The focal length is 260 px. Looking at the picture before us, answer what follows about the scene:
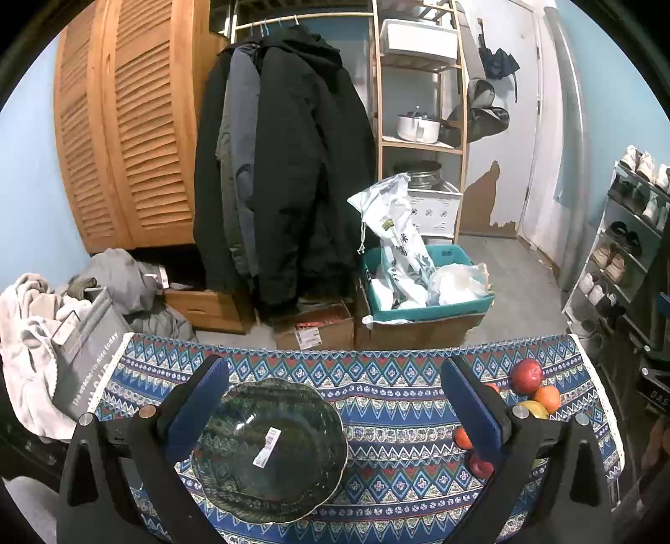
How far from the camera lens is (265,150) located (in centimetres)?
50.5

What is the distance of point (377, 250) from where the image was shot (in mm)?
768

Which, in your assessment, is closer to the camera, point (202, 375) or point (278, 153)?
point (202, 375)

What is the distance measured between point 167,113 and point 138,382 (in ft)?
2.267

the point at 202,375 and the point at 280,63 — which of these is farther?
the point at 280,63

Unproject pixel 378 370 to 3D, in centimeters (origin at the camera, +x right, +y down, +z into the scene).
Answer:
(8.2, 15.9, 43.9)

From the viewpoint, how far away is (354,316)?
0.863m

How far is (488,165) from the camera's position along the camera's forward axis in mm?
1373

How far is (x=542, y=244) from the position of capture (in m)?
1.423

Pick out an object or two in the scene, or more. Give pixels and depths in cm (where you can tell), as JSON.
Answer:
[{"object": "scalloped dark-green glass bowl", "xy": [270, 450]}, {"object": "patterned-cloth bench", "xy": [398, 402], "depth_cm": 39.3}]

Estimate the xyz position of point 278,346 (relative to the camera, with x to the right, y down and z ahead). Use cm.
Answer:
(-17.8, 20.9, 80.5)

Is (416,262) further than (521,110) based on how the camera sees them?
No

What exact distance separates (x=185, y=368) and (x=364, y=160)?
0.691 m

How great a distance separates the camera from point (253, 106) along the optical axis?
1.574ft

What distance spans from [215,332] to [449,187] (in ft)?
3.548

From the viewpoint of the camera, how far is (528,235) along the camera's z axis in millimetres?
1542

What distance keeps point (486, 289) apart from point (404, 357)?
1.105 feet

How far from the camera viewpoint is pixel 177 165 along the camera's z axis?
0.583 meters
